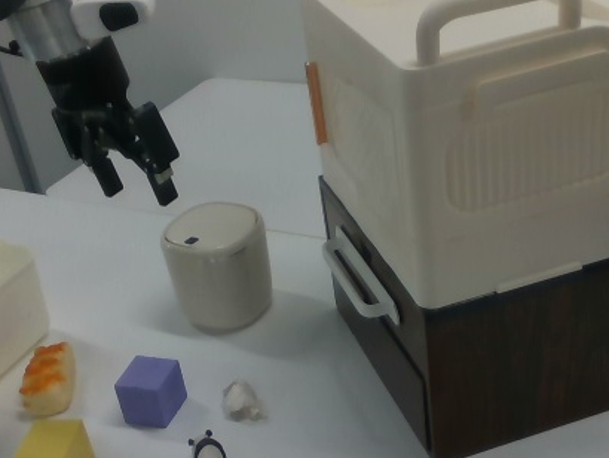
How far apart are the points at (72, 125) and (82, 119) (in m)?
0.032
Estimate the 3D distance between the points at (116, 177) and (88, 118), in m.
0.090
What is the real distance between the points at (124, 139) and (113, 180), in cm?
9.5
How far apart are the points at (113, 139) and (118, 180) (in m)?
0.100
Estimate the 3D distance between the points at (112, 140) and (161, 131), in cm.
5.4
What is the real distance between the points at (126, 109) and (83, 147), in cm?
8.1
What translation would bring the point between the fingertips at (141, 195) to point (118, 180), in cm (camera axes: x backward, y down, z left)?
-2.7, -1.9, 3.1
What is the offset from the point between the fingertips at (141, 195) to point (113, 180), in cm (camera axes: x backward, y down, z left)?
-2.3, -1.8, 3.4
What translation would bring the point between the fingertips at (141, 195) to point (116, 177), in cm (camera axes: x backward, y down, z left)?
-2.6, -2.2, 3.2
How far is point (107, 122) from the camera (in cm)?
86.9
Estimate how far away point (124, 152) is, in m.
0.872
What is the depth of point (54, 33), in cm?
79.9
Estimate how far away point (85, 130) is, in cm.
88.7
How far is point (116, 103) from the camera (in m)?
0.851
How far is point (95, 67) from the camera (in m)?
0.831
